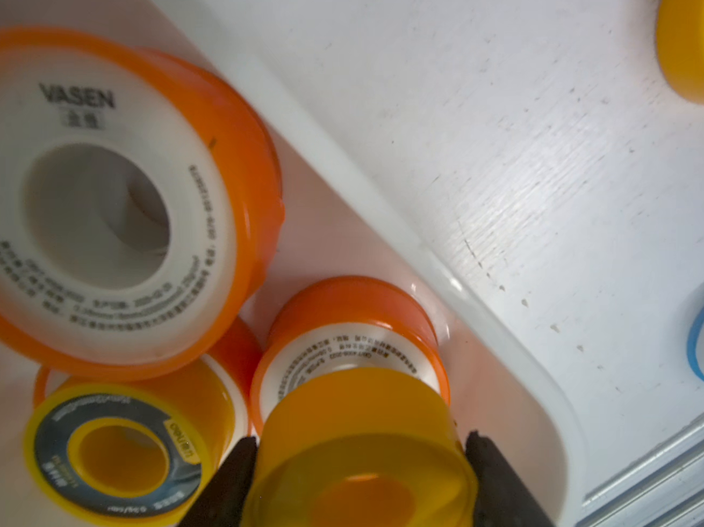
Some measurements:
<question>In photo terms, if a rope tied to the dark-labelled yellow spool located at <118, 458> is pulled rightwards, does the dark-labelled yellow spool located at <118, 458> move toward the centre or away from the centre?</question>
<answer>toward the centre</answer>
<question>With y measured upward from the image's bottom edge, is the y of the bigger orange spool located at <81, 200> greater than the y of the dark-labelled yellow spool located at <118, 458>?</question>
<answer>yes</answer>
<question>Cutting away the image from the top down, is the bigger orange spool located at <81, 200> gone before the dark-labelled yellow spool located at <118, 458>?</question>
<answer>yes</answer>
